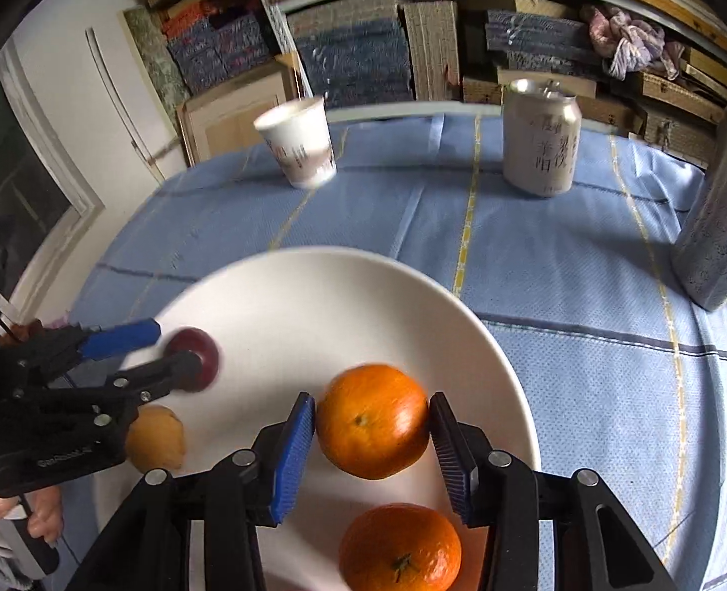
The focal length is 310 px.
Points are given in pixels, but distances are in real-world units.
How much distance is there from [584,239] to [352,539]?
23.4 cm

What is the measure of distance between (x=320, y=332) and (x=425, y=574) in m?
0.14

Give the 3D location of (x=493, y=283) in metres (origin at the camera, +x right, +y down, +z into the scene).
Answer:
(0.080, -0.008, 0.180)

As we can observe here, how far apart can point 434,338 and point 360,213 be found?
14.9 centimetres

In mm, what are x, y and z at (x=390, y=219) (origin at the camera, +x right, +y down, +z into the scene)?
(21, -61, 240)

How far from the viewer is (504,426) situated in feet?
0.34

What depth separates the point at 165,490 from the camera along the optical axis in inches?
2.21

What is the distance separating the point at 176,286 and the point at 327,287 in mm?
183

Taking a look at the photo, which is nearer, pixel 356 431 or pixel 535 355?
pixel 356 431

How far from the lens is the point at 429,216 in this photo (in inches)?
9.12

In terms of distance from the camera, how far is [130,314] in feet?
0.87

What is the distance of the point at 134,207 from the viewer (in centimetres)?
103.6

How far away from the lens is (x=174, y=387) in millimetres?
131

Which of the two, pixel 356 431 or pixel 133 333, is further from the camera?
pixel 133 333

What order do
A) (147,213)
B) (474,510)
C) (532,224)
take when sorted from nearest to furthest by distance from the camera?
1. (474,510)
2. (532,224)
3. (147,213)

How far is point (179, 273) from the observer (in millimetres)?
277

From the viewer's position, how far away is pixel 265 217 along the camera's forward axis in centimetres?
29.1

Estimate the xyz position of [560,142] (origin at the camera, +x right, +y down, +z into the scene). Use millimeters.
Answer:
(143, -117, 174)

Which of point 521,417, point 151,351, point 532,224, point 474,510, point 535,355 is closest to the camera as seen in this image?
point 474,510

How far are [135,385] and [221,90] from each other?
1341mm

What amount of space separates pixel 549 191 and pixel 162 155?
1519mm

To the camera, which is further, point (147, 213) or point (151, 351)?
point (147, 213)

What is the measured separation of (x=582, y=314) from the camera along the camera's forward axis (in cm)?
15.1
